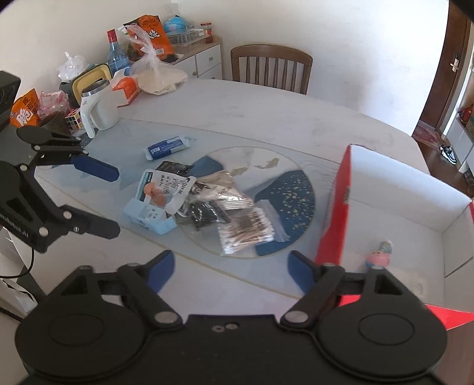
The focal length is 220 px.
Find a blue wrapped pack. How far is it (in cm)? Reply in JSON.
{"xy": [167, 147], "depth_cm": 41.8}
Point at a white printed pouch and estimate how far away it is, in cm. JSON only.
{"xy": [164, 185], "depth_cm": 33.8}
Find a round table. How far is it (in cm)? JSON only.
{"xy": [267, 104], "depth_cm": 54.1}
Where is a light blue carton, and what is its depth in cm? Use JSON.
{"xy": [148, 215], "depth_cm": 30.0}
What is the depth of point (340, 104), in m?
1.06
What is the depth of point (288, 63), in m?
0.99
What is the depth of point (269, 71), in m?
1.06
